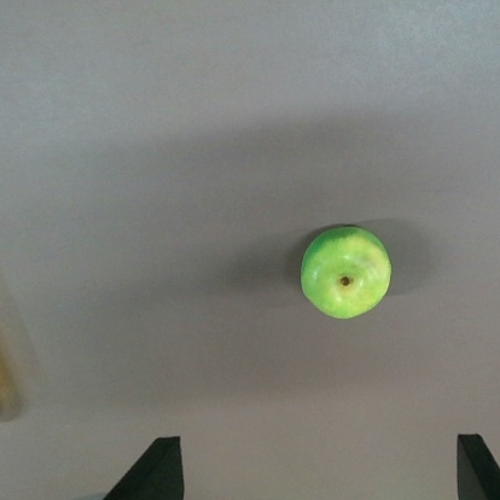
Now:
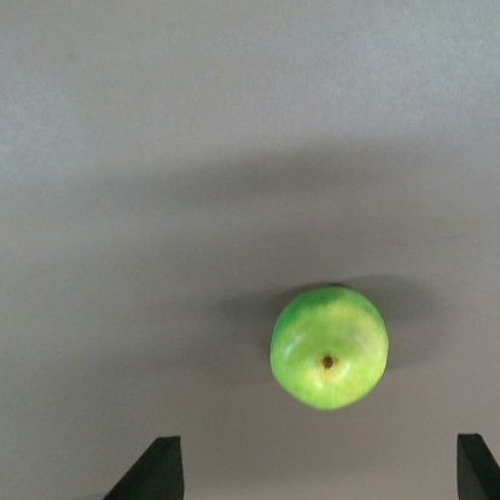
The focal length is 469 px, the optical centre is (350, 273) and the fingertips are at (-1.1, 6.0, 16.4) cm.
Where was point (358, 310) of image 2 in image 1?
[368, 243]
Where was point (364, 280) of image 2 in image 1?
[371, 222]
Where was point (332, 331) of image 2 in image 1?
[349, 257]
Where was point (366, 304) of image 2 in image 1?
[374, 239]
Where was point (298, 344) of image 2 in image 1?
[324, 267]
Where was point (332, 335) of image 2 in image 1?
[350, 260]
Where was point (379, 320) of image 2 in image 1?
[384, 251]
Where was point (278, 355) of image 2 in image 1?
[308, 275]
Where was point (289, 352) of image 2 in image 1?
[316, 272]
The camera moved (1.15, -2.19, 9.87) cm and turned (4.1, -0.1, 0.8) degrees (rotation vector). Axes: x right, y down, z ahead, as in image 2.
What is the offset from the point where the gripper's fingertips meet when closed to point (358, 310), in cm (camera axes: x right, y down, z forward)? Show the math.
In image 1: (368, 243)
Lens distortion: small
Corrected for the turn = (368, 243) rotated by (-4.1, 0.1, -0.8) degrees = (369, 276)
Shift in y = 276 − 310 = -34 px
Pixels from centre = 276 − 273 = 3 px
Depth = (focal length × move down − pixels from centre × move ahead) ÷ shift = (469 × (-2.19) − 3 × 9.87) ÷ (-34) = (-1027.11 − 29.61) ÷ (-34) = -1056.72 ÷ (-34) = 31.1 cm
Right of the camera = (x − centre x) × depth ÷ focal length = (358 − 350) × 31.1 ÷ 469 = 0.5 cm
Down from the camera = (y − centre y) × depth ÷ focal length = (310 − 273) × 31.1 ÷ 469 = 2.5 cm
Offset = (right, down, depth) − fingertips = (0.5, 2.5, 31.1) − (-1.1, 6.0, 16.4) = (1.6, -3.5, 14.7) cm
Would the fingertips close on that exact spot? no
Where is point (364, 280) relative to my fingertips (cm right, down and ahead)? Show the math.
In image 1: (371, 222)
Lens distortion: small
Corrected for the turn = (371, 222) rotated by (-4.1, 0.1, -0.8) degrees = (371, 255)
Shift in y = 255 − 280 = -25 px
Pixels from centre = 255 − 273 = -18 px
Depth = (focal length × move down − pixels from centre × move ahead) ÷ shift = (469 × (-2.19) − (-18) × 9.87) ÷ (-25) = (-1027.11 − (-177.66)) ÷ (-25) = -849.45 ÷ (-25) = 34.0 cm
Right of the camera = (x − centre x) × depth ÷ focal length = (364 − 350) × 34.0 ÷ 469 = 1.0 cm
Down from the camera = (y − centre y) × depth ÷ focal length = (280 − 273) × 34.0 ÷ 469 = 0.5 cm
Offset = (right, down, depth) − fingertips = (1.0, 0.5, 34.0) − (-1.1, 6.0, 16.4) = (2.1, -5.5, 17.6) cm
Would the fingertips close on that exact spot? no
